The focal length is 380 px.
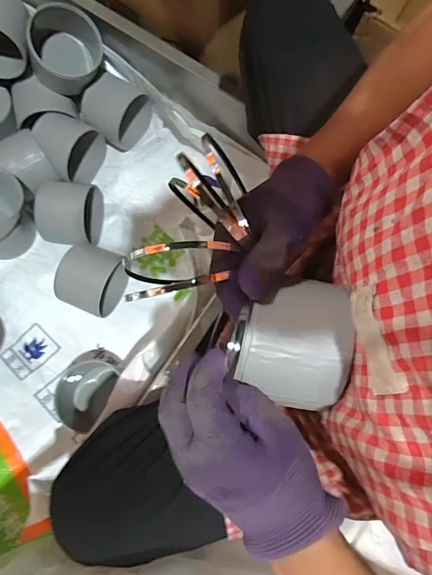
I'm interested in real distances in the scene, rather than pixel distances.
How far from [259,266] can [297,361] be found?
0.07 metres

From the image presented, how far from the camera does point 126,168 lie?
2.384ft

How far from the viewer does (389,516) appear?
0.715ft

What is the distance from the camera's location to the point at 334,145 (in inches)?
11.49

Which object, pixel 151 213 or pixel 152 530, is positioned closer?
pixel 152 530

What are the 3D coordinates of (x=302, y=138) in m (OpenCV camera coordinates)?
(0.094, -0.164, 0.421)

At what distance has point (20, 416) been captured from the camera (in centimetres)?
61.2

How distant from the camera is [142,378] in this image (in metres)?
0.55

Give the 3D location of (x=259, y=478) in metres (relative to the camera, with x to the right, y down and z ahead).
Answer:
(0.024, 0.107, 0.215)

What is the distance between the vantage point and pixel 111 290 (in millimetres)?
628

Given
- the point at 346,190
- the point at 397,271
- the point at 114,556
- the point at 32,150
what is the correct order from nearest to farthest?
1. the point at 397,271
2. the point at 346,190
3. the point at 114,556
4. the point at 32,150

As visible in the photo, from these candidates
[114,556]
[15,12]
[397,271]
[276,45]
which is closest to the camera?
[397,271]

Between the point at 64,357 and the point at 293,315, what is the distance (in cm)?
50.4

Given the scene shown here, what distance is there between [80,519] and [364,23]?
25.33 inches

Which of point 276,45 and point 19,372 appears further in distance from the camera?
point 19,372

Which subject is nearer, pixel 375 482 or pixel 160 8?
pixel 375 482

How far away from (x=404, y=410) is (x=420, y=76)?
0.25 m

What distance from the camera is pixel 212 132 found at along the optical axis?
26.04 inches

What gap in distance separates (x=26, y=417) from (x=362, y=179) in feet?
1.99

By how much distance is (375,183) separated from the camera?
24.7 cm

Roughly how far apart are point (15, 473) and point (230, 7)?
2.433 ft

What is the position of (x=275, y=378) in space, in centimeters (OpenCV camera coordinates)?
(4.3, 6.5, 27.4)

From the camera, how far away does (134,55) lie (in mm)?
637
